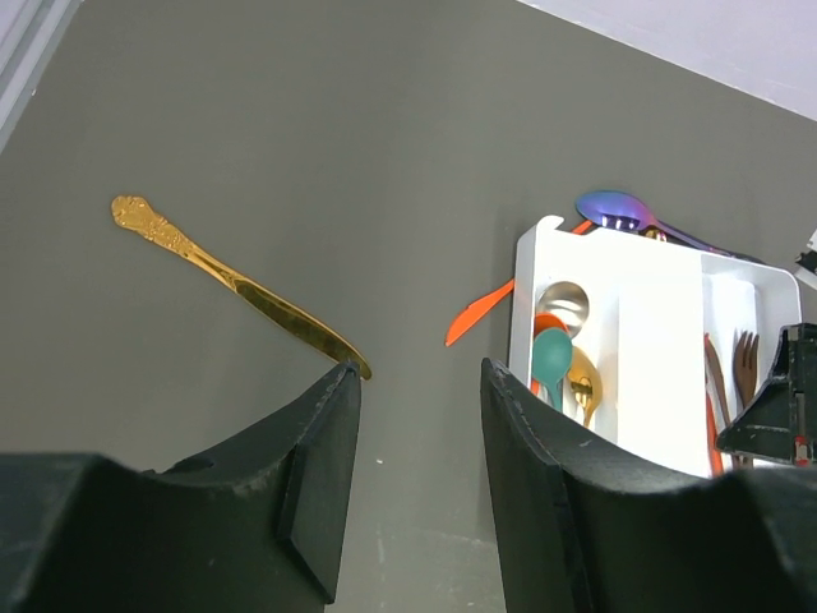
Operator: Right or left: which way to slide the gripper toward the gold spoon at pixel (x=581, y=383)?
Robot: Right
Operator: How close are the fingertips to the silver spoon at pixel (x=562, y=303), distance-wise? Report lengths in centimetres.
Robot: 27.7 centimetres
Operator: Which sits nearest the claw tips: the gold knife or the purple iridescent spoon at pixel (x=619, y=208)?
Robot: The gold knife
Operator: How much left-right adjustment before the fingers are lined up with the orange utensil? Report lengths in centimetres.
Robot: Right 5.0 centimetres
Operator: Compute the lateral displacement of the teal spoon at pixel (x=552, y=358) from the center of the fingertips. Report lengths in centimetres.
Robot: Right 10.3 centimetres
Operator: How far ahead of the fingertips, in the direction they point, is the teal spoon at pixel (x=552, y=358)? Report lengths in centimetres.
Robot: 13.6 centimetres
Operator: Give the distance from the end effector fingertips to the tray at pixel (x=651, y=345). Report lengths in centimetres.
Robot: 35.8 centimetres
